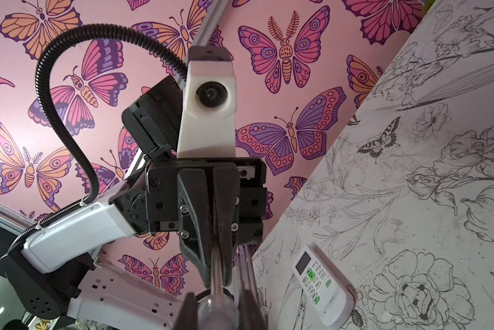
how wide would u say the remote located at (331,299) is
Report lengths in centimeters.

5.5 cm

